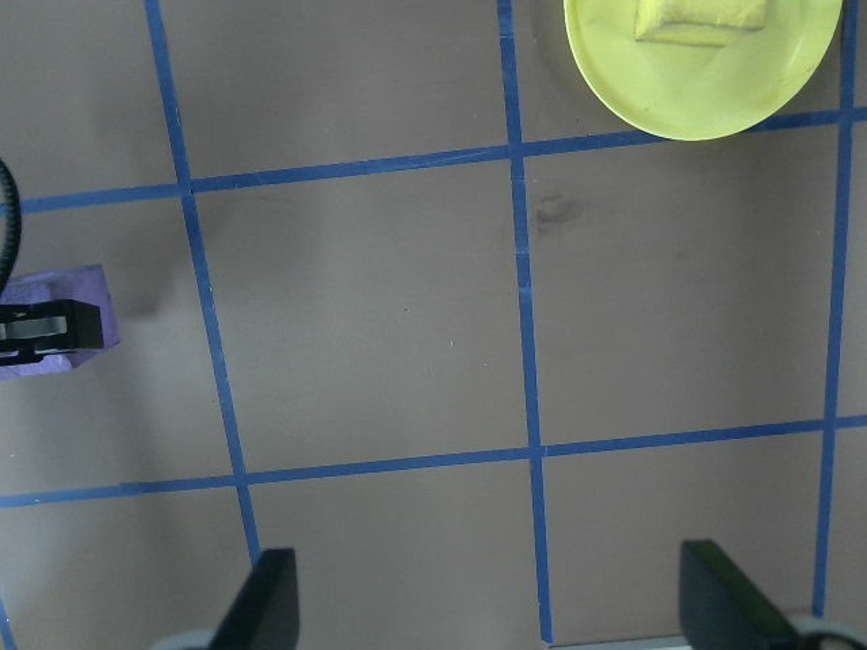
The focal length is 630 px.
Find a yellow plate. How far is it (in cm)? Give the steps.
Location: (705, 80)
Edges: (580, 70), (813, 70)
Size in pixels = 813 - 580 = 233 px
Real size ~ 15.8 cm
Depth = focal length * real size / size in pixels = 630 * 15.8 / 233 = 42.7 cm
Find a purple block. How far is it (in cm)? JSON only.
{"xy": [54, 287], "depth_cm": 41.8}
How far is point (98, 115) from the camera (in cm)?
45.1
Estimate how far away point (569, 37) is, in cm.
42.0
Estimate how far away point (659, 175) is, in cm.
46.0
